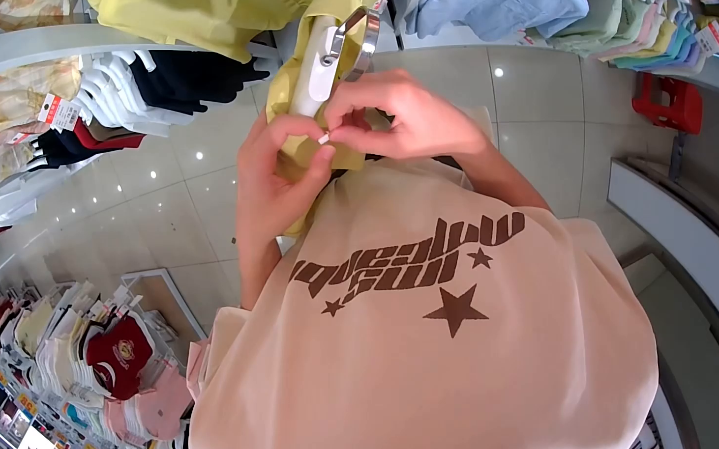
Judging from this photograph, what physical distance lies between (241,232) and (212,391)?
0.166 metres

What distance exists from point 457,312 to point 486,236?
0.087 m

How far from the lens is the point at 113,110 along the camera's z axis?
0.605m

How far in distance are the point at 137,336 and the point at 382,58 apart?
6.929ft

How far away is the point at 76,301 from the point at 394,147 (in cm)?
229.4

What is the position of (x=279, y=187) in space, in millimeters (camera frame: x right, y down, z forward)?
(-72, -35, 266)

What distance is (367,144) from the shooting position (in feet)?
0.855

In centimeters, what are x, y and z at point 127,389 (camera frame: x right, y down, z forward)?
(-135.8, 95.9, 118.0)

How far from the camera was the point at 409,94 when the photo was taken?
226mm

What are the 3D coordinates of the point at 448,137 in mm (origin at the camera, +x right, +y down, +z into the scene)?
(80, -79, 255)

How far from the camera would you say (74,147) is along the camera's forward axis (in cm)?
72.2

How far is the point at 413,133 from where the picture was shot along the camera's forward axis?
25.2 centimetres

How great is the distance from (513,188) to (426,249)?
14.3cm

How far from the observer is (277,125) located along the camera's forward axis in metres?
0.243

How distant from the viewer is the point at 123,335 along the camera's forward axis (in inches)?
51.08

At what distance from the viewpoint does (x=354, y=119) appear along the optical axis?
0.976ft

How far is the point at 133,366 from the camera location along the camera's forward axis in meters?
1.287

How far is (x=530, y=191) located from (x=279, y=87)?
326mm
